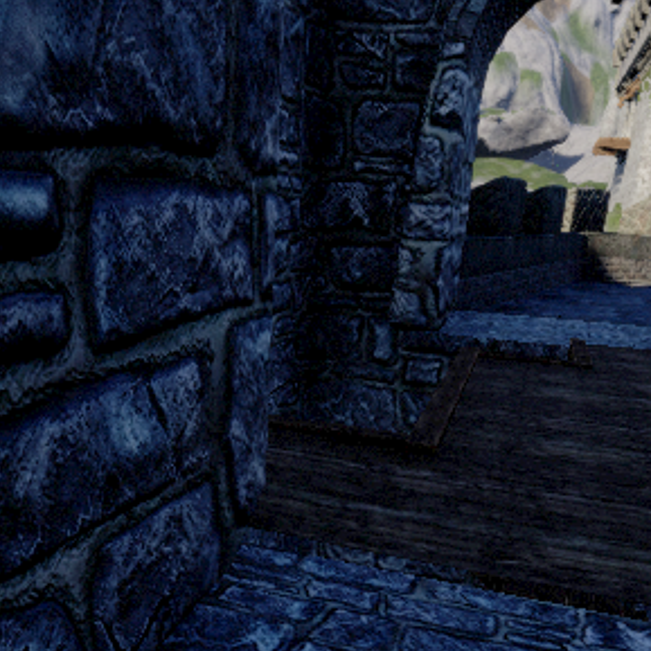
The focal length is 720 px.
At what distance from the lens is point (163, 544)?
2089 mm

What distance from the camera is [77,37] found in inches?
61.4

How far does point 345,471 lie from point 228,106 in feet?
6.88

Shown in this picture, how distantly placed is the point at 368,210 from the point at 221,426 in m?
6.48

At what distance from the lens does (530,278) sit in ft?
44.9

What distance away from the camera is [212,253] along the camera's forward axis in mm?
2286

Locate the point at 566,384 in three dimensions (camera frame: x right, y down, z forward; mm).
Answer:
(2020, 536, 6235)

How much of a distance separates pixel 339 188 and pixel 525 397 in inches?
155

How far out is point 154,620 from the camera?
2.08 meters

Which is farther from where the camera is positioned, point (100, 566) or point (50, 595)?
point (100, 566)

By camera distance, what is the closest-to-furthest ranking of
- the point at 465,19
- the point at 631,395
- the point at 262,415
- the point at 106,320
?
the point at 106,320, the point at 262,415, the point at 631,395, the point at 465,19

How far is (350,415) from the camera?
29.8 ft

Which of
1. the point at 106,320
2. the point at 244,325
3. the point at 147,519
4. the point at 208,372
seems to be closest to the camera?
the point at 106,320

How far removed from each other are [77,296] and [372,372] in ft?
24.4

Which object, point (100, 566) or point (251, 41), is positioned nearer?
point (100, 566)

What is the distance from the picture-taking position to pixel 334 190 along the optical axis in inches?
343

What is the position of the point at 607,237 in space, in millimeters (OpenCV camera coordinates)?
(6467, -1878, 17734)

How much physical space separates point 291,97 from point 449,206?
204cm

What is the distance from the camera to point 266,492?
11.3 ft

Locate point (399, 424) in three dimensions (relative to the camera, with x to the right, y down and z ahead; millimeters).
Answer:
(901, 1269, 8913)

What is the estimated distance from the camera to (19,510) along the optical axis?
4.69 ft

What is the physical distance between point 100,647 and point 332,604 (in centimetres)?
96
